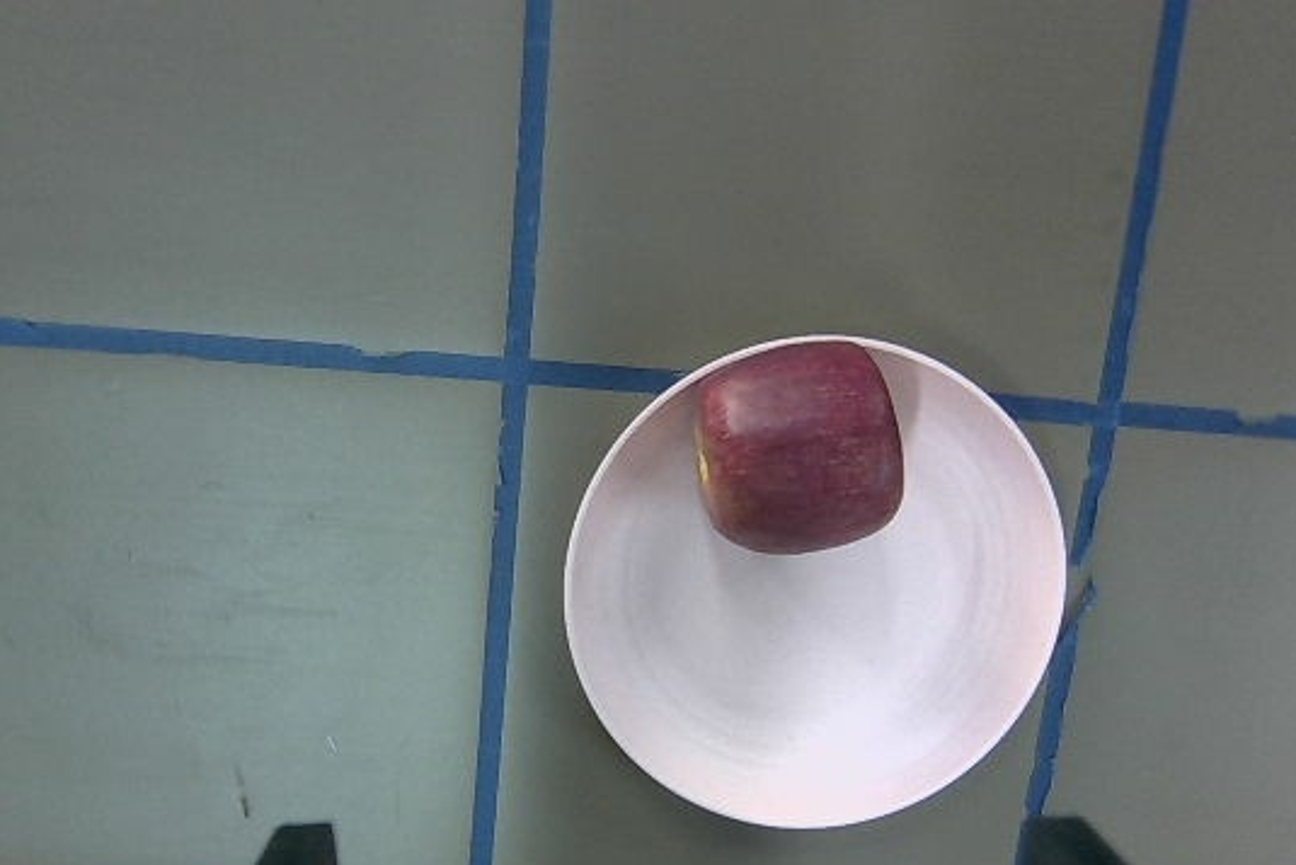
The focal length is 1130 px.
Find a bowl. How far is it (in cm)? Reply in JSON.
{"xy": [824, 689], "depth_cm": 47.5}
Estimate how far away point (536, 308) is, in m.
0.443
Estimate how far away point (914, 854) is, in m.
0.499
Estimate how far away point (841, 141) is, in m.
0.433
